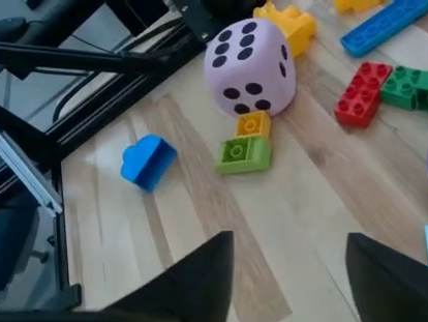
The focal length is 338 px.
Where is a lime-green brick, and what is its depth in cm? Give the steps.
Pixel: (246, 154)
Endpoints: (220, 157), (269, 152)
Size in pixels = √((269 - 220)² + (157 - 152)²) = 49 px
Physical size ≈ 5.4 cm
Distance from the camera = focal length · physical size / size in pixels = 338 · 5.4 / 49 = 37.2 cm
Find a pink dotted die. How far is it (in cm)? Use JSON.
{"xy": [247, 66], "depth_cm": 32.3}
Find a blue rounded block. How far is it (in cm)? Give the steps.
Pixel: (147, 163)
Endpoints: (130, 181), (162, 136)
Size in pixels = √((162 - 130)² + (181 - 136)²) = 55 px
Physical size ≈ 6.5 cm
Distance from the camera = focal length · physical size / size in pixels = 338 · 6.5 / 55 = 39.9 cm
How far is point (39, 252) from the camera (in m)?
1.438
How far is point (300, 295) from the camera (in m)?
0.279
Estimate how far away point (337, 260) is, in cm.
28.0
